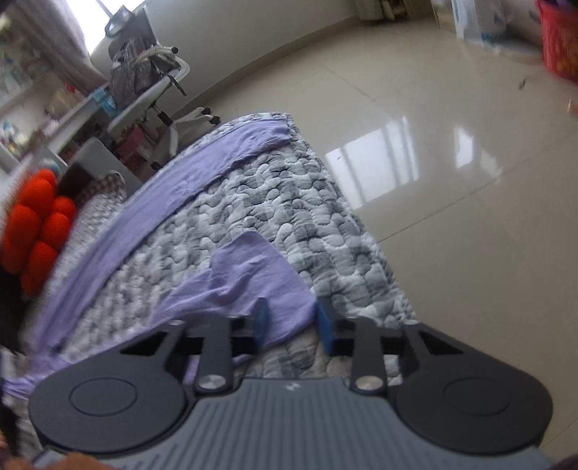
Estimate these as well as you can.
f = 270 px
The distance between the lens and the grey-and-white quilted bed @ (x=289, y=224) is 21.0cm.
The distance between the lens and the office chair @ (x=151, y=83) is 120.4cm.
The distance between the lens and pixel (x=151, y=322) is 20.0cm.
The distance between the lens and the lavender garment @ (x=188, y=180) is 32.1cm.
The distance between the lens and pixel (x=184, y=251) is 24.1cm.
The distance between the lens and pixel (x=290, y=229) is 20.7cm.
